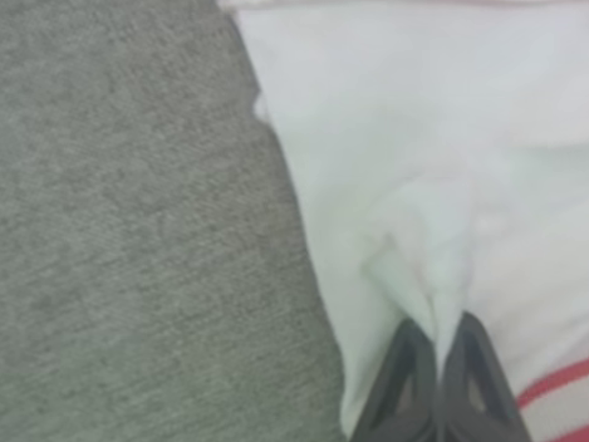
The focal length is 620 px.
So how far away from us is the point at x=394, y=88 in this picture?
Roughly 11.9 centimetres.
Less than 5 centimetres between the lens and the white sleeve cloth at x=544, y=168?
No.
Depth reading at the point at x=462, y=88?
Roughly 11.7 centimetres.
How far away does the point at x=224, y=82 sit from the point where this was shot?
Roughly 12.8 centimetres.
